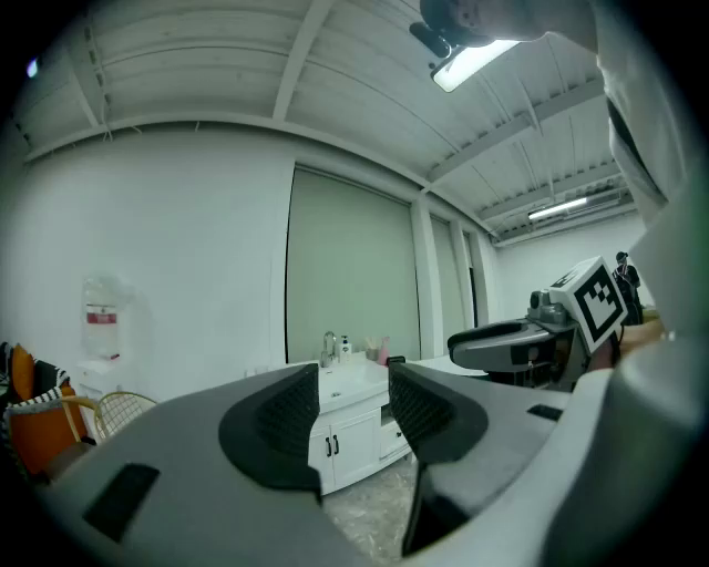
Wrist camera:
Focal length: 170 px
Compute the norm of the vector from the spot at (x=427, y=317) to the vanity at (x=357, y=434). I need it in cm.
155 cm
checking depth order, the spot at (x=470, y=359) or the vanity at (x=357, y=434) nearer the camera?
the spot at (x=470, y=359)
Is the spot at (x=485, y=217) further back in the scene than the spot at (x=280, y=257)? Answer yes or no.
yes
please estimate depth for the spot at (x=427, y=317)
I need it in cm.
192 cm
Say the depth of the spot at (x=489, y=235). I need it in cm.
349 cm
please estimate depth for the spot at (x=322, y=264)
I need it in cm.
143 cm
